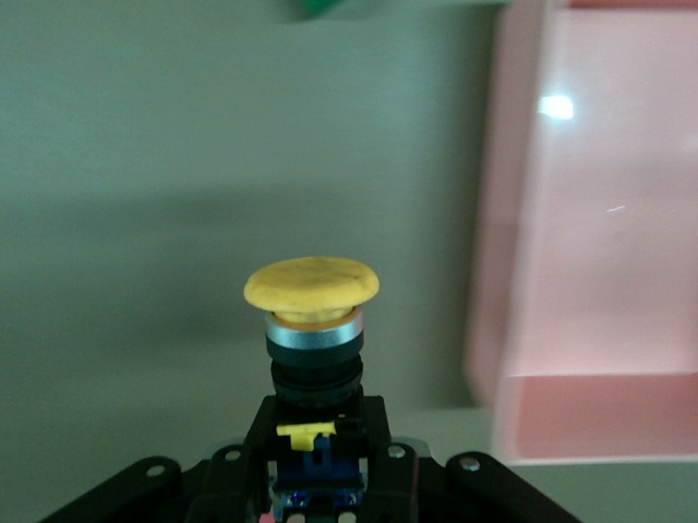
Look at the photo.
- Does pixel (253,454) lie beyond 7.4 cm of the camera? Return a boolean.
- true
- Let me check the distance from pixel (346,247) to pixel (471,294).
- Straight line: 11.4 cm.
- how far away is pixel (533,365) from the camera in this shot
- 37.9 cm from the camera.
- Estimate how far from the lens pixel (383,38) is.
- Roughly 30.0 cm from the viewpoint.
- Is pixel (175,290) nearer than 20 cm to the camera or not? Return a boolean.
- false
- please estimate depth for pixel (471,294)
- Depth: 35.6 cm.
